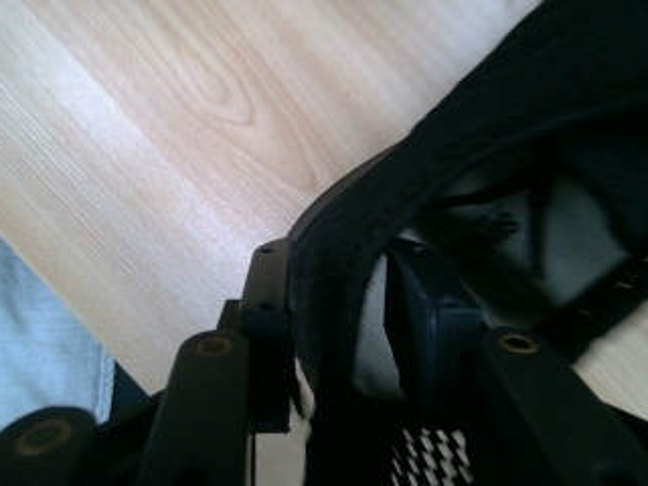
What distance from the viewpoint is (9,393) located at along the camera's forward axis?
0.251m

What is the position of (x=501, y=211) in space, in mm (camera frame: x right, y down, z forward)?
(70, -12, 176)

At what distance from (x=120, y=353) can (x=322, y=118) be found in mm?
137

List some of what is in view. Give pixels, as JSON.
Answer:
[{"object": "fabric wall", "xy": [353, 264]}]

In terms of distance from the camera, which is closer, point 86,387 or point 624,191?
point 624,191

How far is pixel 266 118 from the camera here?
0.179 metres

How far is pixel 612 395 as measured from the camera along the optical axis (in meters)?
0.185

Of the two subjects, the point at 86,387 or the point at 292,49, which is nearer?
the point at 292,49

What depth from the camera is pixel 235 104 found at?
17.9cm

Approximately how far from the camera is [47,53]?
181 millimetres

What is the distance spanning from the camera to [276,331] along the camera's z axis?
0.076 m

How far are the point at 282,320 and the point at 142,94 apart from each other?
14.7 centimetres

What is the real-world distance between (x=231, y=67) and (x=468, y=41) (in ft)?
0.307

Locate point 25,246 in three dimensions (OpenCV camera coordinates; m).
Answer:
(-0.135, 0.001, 0.191)

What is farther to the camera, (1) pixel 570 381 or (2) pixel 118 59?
(2) pixel 118 59

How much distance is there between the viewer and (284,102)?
0.178 meters

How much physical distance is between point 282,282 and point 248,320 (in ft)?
0.042

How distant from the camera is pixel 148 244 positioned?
188 millimetres
